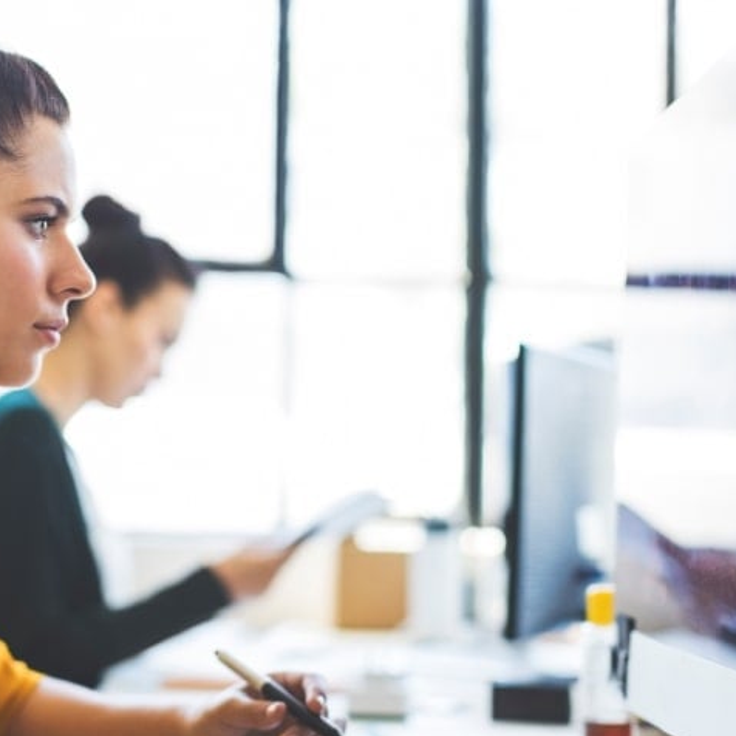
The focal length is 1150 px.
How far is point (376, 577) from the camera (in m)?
2.924
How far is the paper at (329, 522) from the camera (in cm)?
187.7
